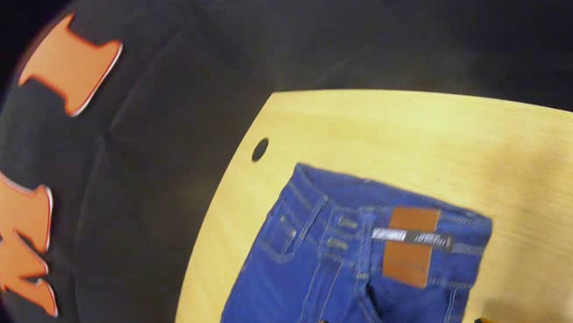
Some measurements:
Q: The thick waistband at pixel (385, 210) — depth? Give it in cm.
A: 23.5 centimetres
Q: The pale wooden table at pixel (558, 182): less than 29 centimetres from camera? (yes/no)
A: yes
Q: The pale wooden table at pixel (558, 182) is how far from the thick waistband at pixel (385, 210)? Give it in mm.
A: 153 millimetres
